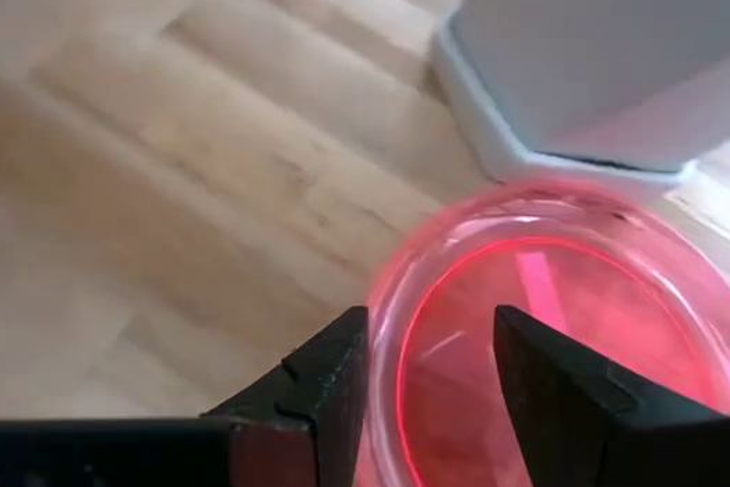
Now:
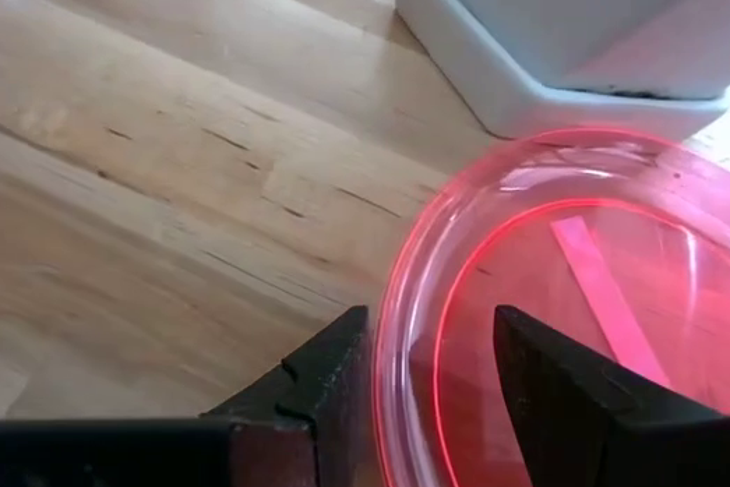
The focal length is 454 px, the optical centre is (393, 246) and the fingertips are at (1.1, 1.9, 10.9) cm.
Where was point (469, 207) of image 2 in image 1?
[454, 233]
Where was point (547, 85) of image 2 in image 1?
[531, 149]
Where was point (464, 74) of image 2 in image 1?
[472, 127]
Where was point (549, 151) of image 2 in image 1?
[526, 198]
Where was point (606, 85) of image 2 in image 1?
[580, 154]
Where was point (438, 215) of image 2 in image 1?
[428, 236]
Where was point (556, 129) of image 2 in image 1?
[534, 182]
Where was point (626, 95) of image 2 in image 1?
[595, 162]
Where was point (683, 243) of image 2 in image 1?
[627, 283]
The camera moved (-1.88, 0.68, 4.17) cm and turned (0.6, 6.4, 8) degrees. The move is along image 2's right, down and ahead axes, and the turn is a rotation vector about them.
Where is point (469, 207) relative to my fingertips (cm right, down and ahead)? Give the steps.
Match in image 1: (454, 233)
Lens distortion: small
With the camera's turn undone = (454, 233) rotated by (-0.6, -6.4, -8) degrees = (401, 233)
Parallax in x = 401 − 469 = -68 px
Pixels from centre = 401 − 393 = 8 px
Depth = (focal length × move right − pixels from centre × move ahead) / parallax = (454 × (-1.88) − 8 × 4.17) / (-68) = (-853.52 − 33.36) / (-68) = -886.88 / (-68) = 13.0 cm
Right of the camera = (x − centre x) × depth / focal length = (469 − 393) × 13.0 / 454 = 2.2 cm
Down from the camera = (y − centre y) × depth / focal length = (207 − 246) × 13.0 / 454 = -1.1 cm
Offset = (right, down, depth) − fingertips = (2.2, -1.1, 13.0) − (1.1, 1.9, 10.9) = (1.1, -3.0, 2.1) cm
If I closed now, would that point be between the fingertips? no
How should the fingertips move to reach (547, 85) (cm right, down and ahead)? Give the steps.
Match in image 1: (531, 149)
Lens distortion: small
With the camera's turn undone = (531, 149) rotated by (-0.6, -6.4, -8) degrees = (463, 142)
Parallax in x = 463 − 547 = -84 px
Pixels from centre = 463 − 393 = 70 px
Depth = (focal length × move right − pixels from centre × move ahead) / parallax = (454 × (-1.88) − 70 × 4.17) / (-84) = (-853.52 − 291.9) / (-84) = -1145.42 / (-84) = 13.6 cm
Right of the camera = (x − centre x) × depth / focal length = (547 − 393) × 13.6 / 454 = 4.6 cm
Down from the camera = (y − centre y) × depth / focal length = (85 − 246) × 13.6 / 454 = -4.8 cm
Offset = (right, down, depth) − fingertips = (4.6, -4.8, 13.6) − (1.1, 1.9, 10.9) = (3.5, -6.7, 2.7) cm
If I closed now, would that point be between the fingertips? no
